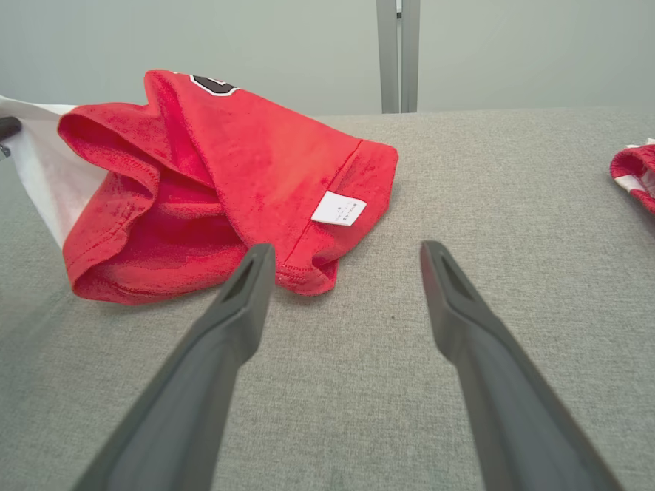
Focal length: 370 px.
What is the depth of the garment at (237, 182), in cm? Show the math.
Physical span ≈ 25.4 cm
Edges: (27, 193), (394, 175)
Span in pixels = √((394 − 27)² + (193 − 175)²) = 367 px
Distance from the camera = focal length × physical span / span in pixels = 370 × 25.4 / 367 = 25.6 cm
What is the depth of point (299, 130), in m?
0.299
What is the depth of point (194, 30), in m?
0.733
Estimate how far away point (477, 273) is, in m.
0.242
